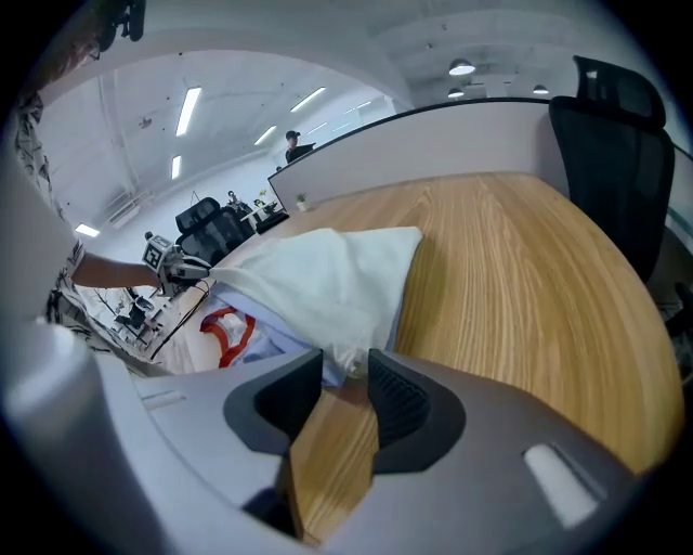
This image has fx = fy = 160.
What's the spatial distance between the point at (400, 162) and the point at (301, 375)? (in millimetres) Roughly is fine. approximately 695 mm
What's the depth of the point at (301, 375) in this frame? (in millimetres) Roughly is fine. approximately 72 mm
What's the range from the camera to the point at (488, 201)? (in millimetres) Roughly is fine. approximately 262 mm
What is the distance between the camera and the point at (455, 175)? (in millimetres) Roughly is fine. approximately 462 mm
